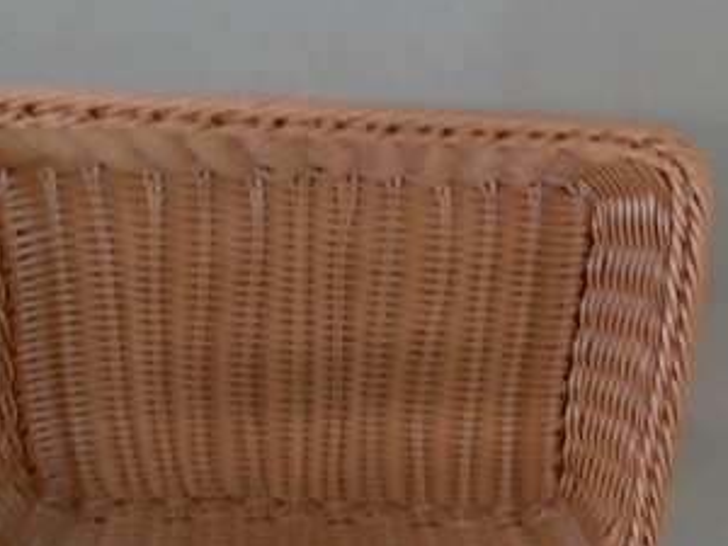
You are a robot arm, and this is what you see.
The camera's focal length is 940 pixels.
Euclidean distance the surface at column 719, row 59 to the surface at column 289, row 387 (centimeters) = 25
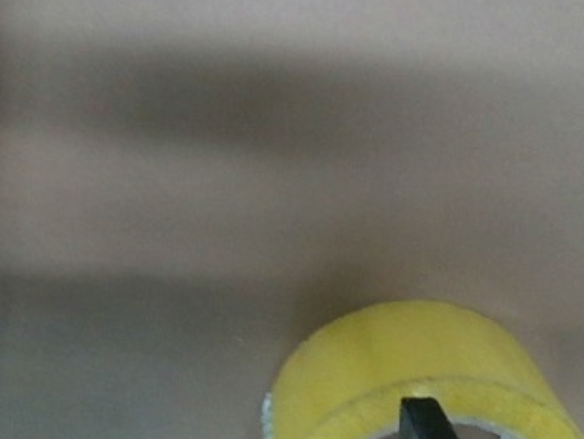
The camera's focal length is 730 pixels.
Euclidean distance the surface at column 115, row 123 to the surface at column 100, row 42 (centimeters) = 3
